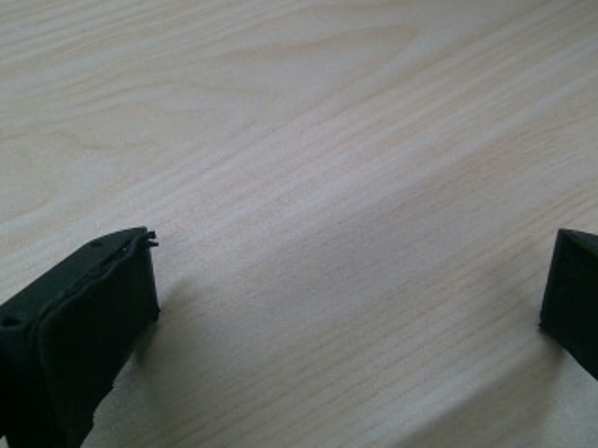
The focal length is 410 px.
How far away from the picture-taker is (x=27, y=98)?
0.133 metres

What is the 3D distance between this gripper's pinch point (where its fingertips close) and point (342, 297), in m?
0.016

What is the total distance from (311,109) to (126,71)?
0.210 feet

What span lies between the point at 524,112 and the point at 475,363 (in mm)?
81

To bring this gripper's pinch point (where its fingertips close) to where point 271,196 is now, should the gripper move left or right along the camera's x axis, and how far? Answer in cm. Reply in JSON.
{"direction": "left", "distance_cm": 2.1}

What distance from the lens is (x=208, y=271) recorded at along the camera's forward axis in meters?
0.106

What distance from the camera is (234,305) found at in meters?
0.102

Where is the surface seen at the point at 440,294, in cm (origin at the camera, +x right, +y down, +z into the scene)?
(3.6, 1.8, 10.1)

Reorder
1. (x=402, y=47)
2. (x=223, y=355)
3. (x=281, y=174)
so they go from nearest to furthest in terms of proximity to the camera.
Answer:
(x=223, y=355)
(x=281, y=174)
(x=402, y=47)

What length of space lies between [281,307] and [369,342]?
0.075ft

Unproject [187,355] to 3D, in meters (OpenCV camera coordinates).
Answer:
(-0.026, 0.031, 0.097)

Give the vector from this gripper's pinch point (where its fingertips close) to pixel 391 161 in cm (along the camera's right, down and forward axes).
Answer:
(1.4, -2.6, 0.6)

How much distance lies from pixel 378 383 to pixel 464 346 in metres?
0.023

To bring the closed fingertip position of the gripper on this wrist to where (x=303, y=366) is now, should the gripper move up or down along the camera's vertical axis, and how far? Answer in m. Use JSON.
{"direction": "down", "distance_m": 0.026}

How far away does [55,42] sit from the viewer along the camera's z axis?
14.4 cm

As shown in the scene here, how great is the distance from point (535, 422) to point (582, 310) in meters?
0.030

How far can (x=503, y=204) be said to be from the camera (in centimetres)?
11.2

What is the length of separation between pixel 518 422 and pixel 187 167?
10.6 centimetres

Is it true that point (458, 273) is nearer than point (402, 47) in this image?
Yes

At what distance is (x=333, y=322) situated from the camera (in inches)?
3.90

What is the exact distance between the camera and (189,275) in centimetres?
10.5

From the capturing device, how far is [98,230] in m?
0.112

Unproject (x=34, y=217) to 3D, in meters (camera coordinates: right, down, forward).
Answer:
(-0.073, -0.002, 0.114)

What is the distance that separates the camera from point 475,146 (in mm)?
120

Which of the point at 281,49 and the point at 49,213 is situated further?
the point at 281,49

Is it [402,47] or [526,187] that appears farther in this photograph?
[402,47]

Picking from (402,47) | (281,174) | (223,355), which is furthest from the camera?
(402,47)
